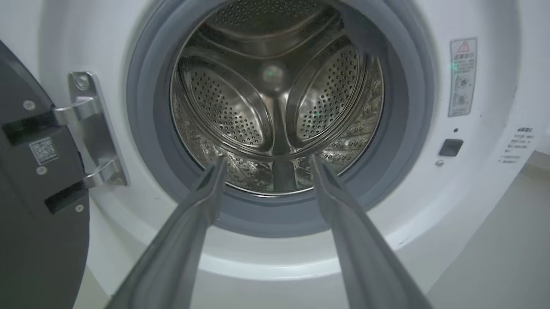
- What's the as-the-crow-flies distance from the surface at column 55, row 98 to the surface at column 222, row 47 (centimeters)? Roughly is fine.
- approx. 41 centimetres
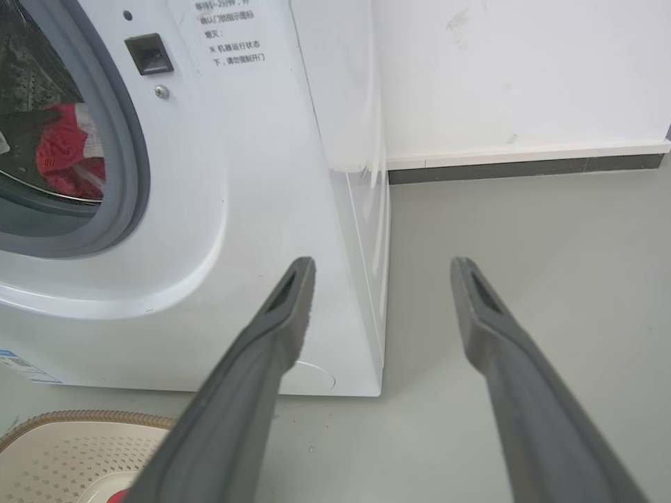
- What's the as-the-crow-flies distance from the surface at column 205, row 311 to the surface at column 131, row 439 (centimeters)? Roughly is fine.
- approx. 21 centimetres
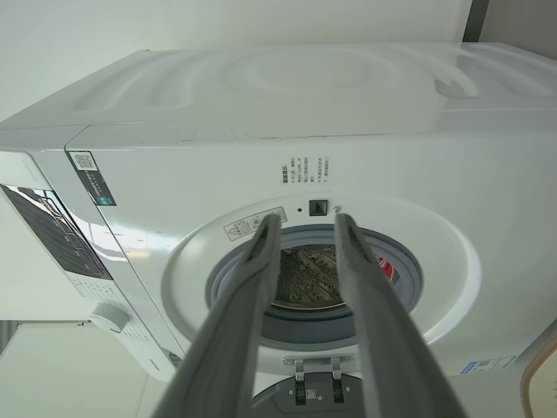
- What's the as-the-crow-flies distance from the surface at column 368, row 38 to the surface at column 138, row 328 (centimeters)? Roughly is fine.
- approx. 82 centimetres
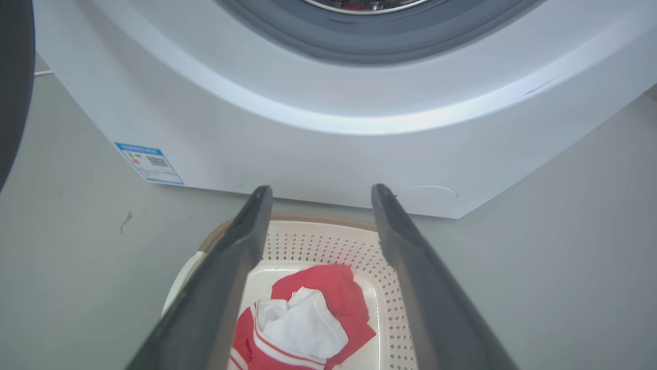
- What's the as-the-crow-flies distance from the surface at column 423, row 222 to the surface at column 237, row 99 (centimeters)? Roughly is fine.
- approx. 42 centimetres
